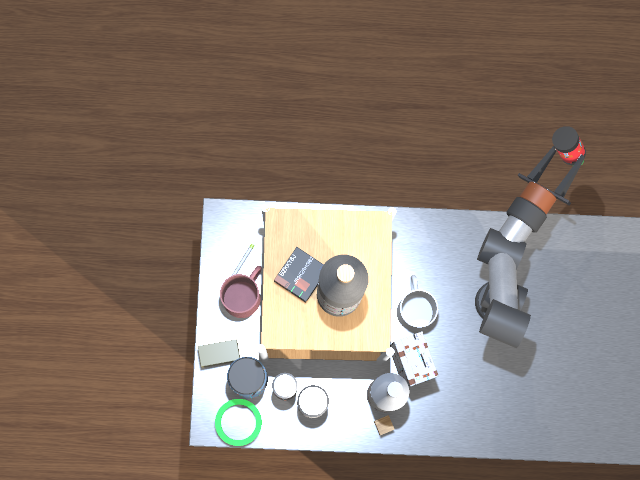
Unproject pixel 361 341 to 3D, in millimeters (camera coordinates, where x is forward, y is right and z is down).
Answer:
(2415, 81, 198)

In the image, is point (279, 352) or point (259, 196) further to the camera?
point (259, 196)

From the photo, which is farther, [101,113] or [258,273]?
[101,113]

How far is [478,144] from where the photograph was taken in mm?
3592

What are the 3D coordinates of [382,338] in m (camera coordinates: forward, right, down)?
(2.417, 0.122, 0.192)

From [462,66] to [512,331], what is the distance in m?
1.415

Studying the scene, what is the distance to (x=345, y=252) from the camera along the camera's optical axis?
8.015 ft

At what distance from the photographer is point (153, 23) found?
142.93 inches

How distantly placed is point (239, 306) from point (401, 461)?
96.0 cm

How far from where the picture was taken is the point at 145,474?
342.3 centimetres

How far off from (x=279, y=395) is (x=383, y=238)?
15.67 inches

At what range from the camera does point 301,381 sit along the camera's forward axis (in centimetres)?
269.0

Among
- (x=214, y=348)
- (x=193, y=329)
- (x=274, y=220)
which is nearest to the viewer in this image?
(x=274, y=220)

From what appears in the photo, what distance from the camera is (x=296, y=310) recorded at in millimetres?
2422

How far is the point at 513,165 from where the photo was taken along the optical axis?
11.760 feet

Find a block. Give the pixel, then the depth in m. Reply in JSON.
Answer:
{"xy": [218, 353], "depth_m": 2.647}

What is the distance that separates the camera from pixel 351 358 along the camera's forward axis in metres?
2.685

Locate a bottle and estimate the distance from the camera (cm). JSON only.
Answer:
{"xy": [568, 144], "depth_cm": 248.0}

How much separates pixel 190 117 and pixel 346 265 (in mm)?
1573
